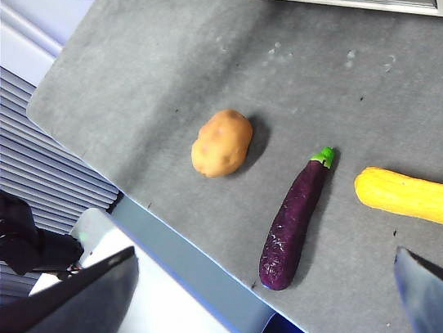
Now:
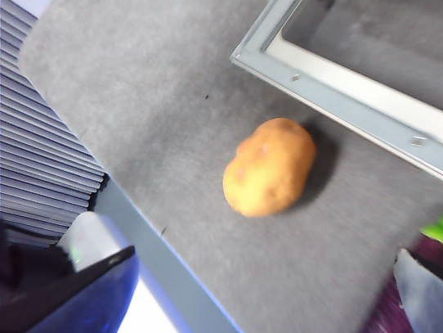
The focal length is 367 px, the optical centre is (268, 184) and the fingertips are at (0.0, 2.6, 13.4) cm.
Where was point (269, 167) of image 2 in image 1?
[224, 142]
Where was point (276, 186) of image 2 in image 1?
[229, 155]
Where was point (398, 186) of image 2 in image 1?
[300, 141]
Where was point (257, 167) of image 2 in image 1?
[215, 143]
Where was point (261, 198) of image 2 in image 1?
[219, 163]
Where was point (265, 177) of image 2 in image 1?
[221, 149]
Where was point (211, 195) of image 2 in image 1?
[182, 174]
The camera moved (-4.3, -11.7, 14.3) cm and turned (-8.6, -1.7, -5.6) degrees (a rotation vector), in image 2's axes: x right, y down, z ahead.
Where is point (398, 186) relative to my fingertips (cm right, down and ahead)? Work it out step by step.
In image 1: (300, 141)
Lens distortion: small
With the camera's turn undone = (300, 141) rotated by (8.6, 1.7, 5.6) degrees = (319, 88)
Shift in y = 88 - 186 = -98 px
Pixels from centre = 88 - 184 = -96 px
Depth = (focal length * move down - pixels from centre * move ahead) / shift = (367 * (-11.7) - (-96) * 14.3) / (-98) = (-4293.9 - (-1372.8)) / (-98) = -2921.1 / (-98) = 29.8 cm
Right of the camera = (x - centre x) * depth / focal length = (398 - 268) * 29.8 / 367 = 10.6 cm
Down from the camera = (y - centre y) * depth / focal length = (186 - 184) * 29.8 / 367 = 0.2 cm
From the fingertips = (right, down, depth) - fingertips = (10.6, 0.2, 29.8) - (0.0, 2.6, 13.4) = (10.6, -2.4, 16.4) cm
If I closed now, would that point be between the fingertips? no
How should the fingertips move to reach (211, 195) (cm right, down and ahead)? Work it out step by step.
In image 1: (182, 174)
Lens distortion: small
With the camera's turn undone = (182, 174) rotated by (8.6, 1.7, 5.6) degrees = (196, 111)
Shift in y = 111 - 195 = -84 px
Pixels from centre = 111 - 184 = -73 px
Depth = (focal length * move down - pixels from centre * move ahead) / shift = (367 * (-11.7) - (-73) * 14.3) / (-84) = (-4293.9 - (-1043.9)) / (-84) = -3250 / (-84) = 38.7 cm
Right of the camera = (x - centre x) * depth / focal length = (211 - 268) * 38.7 / 367 = -6.0 cm
Down from the camera = (y - centre y) * depth / focal length = (195 - 184) * 38.7 / 367 = 1.2 cm
From the fingertips = (right, down, depth) - fingertips = (-6.0, 1.2, 38.7) - (0.0, 2.6, 13.4) = (-6.0, -1.4, 25.3) cm
If I closed now, would that point be between the fingertips? no
